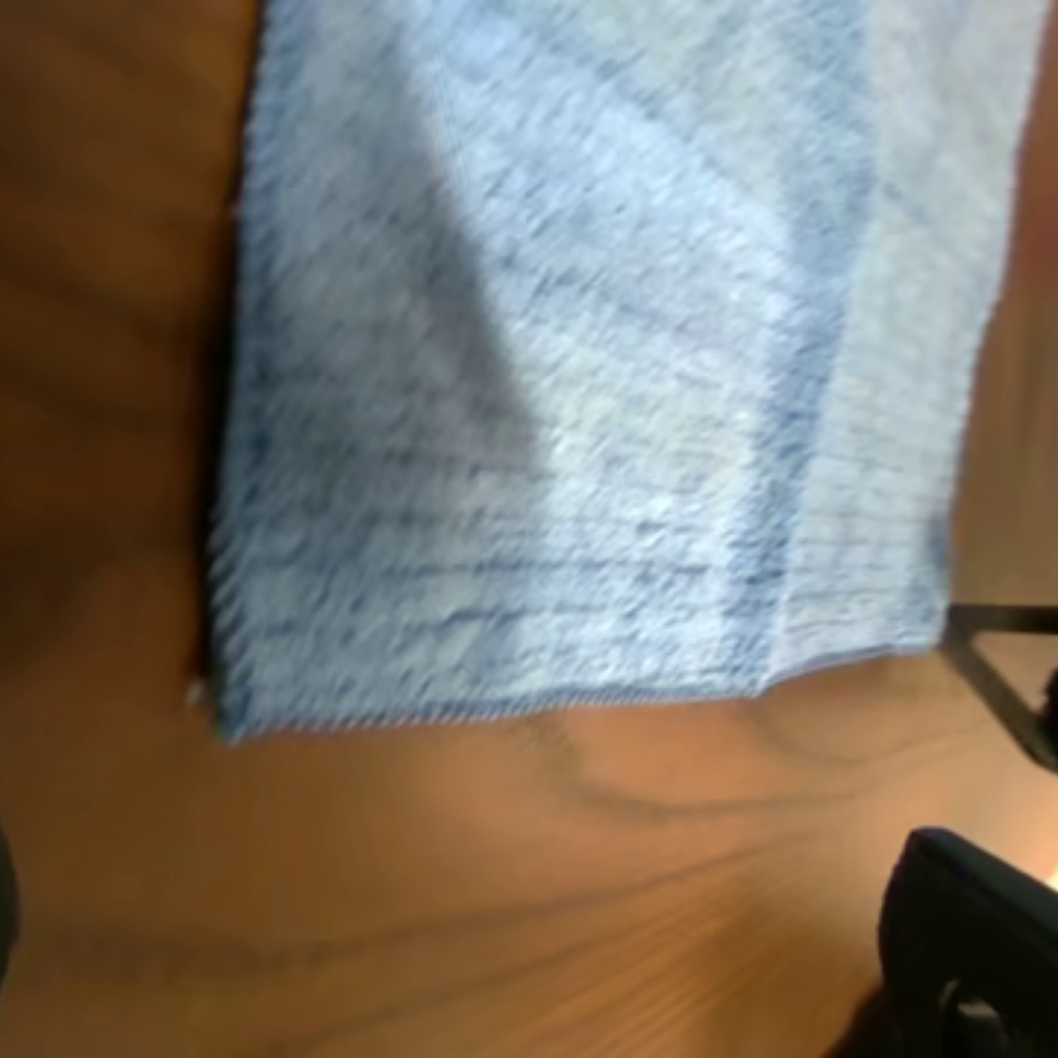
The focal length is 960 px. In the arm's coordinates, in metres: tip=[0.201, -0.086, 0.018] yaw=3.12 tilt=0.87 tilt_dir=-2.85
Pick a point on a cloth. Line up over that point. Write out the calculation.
Cloth: at (624, 218)
Going straight down, the gripper lands at: (223, 761)
Gap right in the picture: about 0.081 m
Gap up in the picture: about 0.070 m
Picture right, in the arm's axes = (cos(yaw), sin(yaw)) = (cos(3.12), sin(3.12)) = (-1.000, 0.022)
Picture up, in the arm's axes = (-sin(yaw), cos(yaw)) = (-0.022, -1.000)
Move = gap right * picture right + gap up * picture up = 0.081 * (-1.000, 0.022) + 0.070 * (-0.022, -1.000) = (-0.083, -0.068) m
Goal = tip + move = (0.201, -0.086) + (-0.083, -0.068) = (0.118, -0.154) m
Distance to move = sqrt((-0.083)^2 + (-0.068)^2) = 0.107 m
Lined up already (within 0.02 m)? 0.107 >= 0.02, so no
